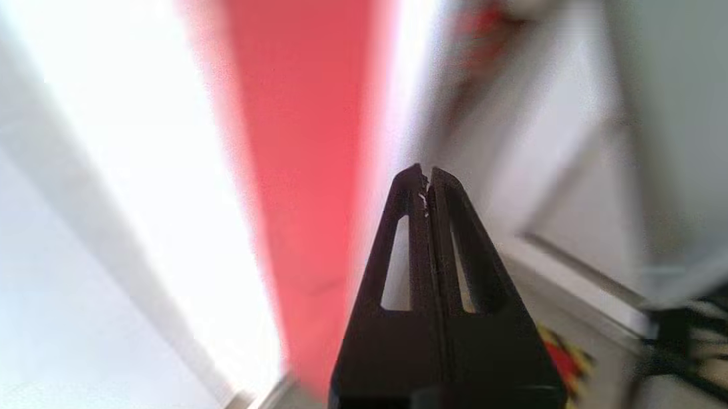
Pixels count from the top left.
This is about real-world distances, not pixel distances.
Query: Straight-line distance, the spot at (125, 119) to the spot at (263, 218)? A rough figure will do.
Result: Somewhere around 0.19 m.
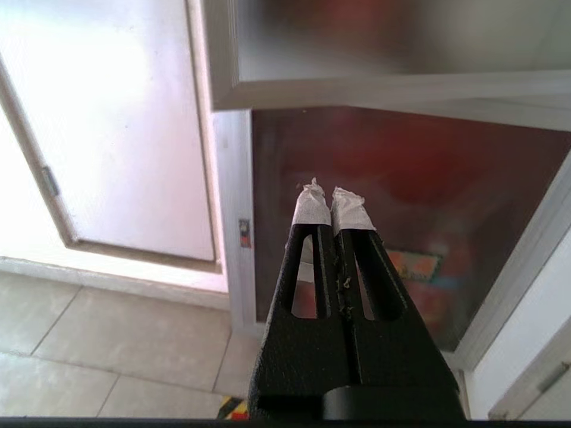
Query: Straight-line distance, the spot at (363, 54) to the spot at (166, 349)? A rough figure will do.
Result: Somewhere around 1.13 m.
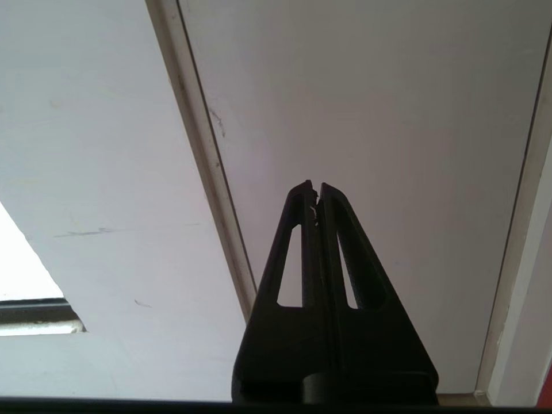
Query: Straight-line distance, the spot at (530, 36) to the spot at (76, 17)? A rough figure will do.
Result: Somewhere around 0.64 m.
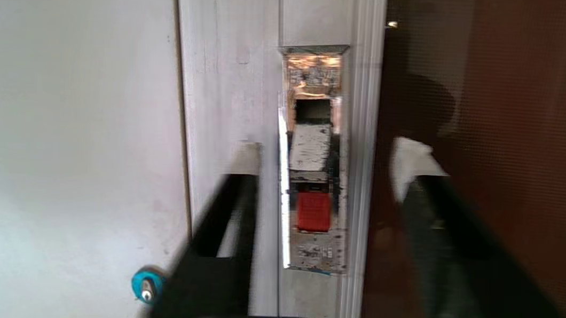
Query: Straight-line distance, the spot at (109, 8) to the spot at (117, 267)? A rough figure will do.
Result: Somewhere around 0.30 m.
